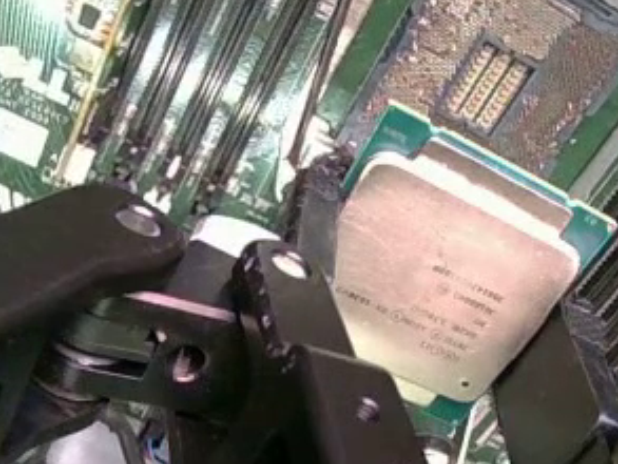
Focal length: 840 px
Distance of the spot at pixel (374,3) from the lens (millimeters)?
191 mm
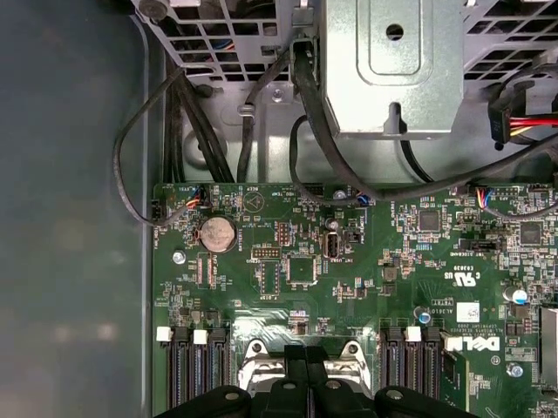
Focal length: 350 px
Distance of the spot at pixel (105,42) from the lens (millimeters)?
158 mm
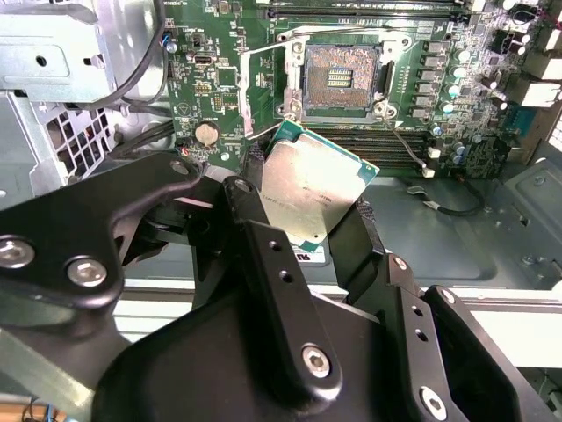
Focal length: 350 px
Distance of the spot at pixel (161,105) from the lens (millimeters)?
317 mm
